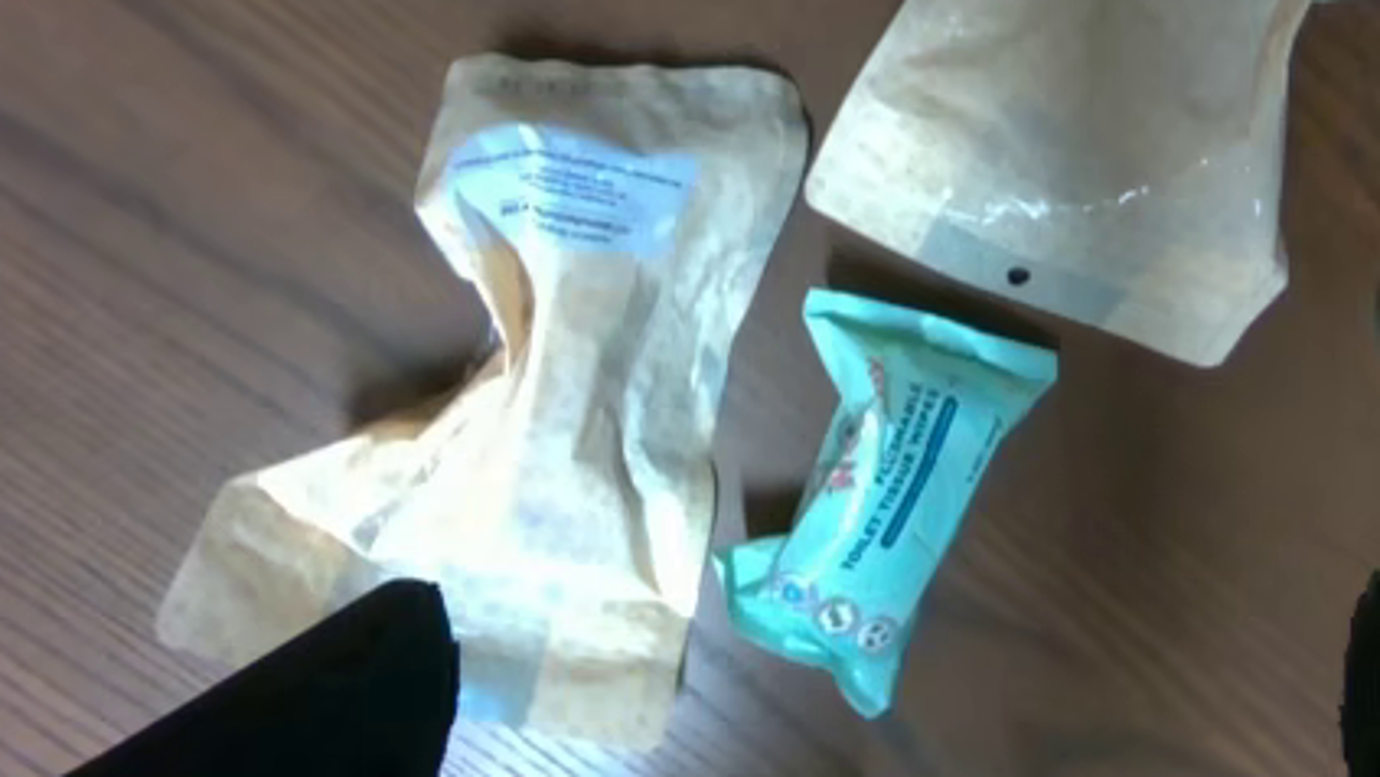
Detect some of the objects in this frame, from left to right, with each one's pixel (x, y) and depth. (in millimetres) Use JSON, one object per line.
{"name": "beige translucent pouch", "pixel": [614, 230], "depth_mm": 310}
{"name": "teal plastic wrapper", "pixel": [928, 399], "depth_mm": 322}

